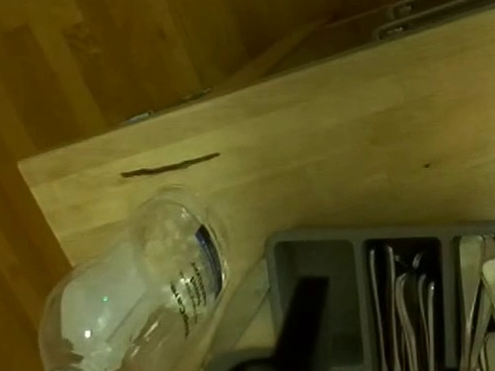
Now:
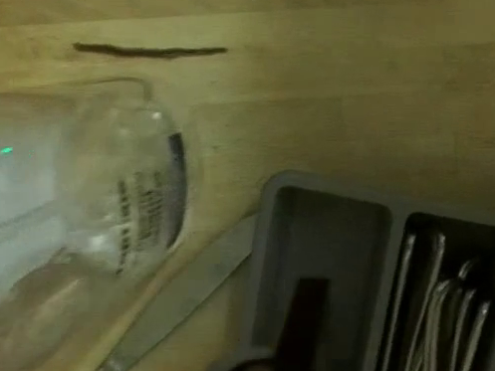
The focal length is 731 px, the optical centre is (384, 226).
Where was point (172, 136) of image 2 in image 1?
[200, 228]
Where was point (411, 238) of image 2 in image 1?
[372, 252]
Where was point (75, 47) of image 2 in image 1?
[122, 175]
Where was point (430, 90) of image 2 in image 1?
[361, 146]
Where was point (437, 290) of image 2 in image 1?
[398, 282]
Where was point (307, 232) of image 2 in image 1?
[306, 258]
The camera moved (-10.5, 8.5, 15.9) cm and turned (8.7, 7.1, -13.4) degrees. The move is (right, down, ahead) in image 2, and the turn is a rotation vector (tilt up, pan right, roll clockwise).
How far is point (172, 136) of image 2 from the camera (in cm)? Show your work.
Match in image 1: (200, 228)
Lens distortion: small
Without the rotation = (200, 228) rotated by (-8.7, -7.1, 13.4) degrees = (90, 285)
Disparity in y = 285 - 136 = 149 px
Pixels from centre = 285 - 226 = 59 px
Depth = (focal length * move down - pixels from centre * move ahead) / disparity = (731 * 8.5 - 59 * 15.9) / 149 = (6213.5 - 938.1) / 149 = 5275.4 / 149 = 35.4 cm
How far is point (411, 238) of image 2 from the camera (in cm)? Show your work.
Match in image 1: (372, 252)
Lens distortion: small
Without the rotation = (372, 252) rotated by (-8.7, -7.1, 13.4) degrees = (261, 350)
Disparity in x = 261 - 411 = -150 px
Pixels from centre = 261 - 384 = -123 px
Depth = (focal length * move right - pixels from centre * move ahead) / disparity = (731 * (-10.5) - (-123) * 15.9) / (-150) = (-7675.5 - (-1955.7)) / (-150) = -5719.8 / (-150) = 38.1 cm
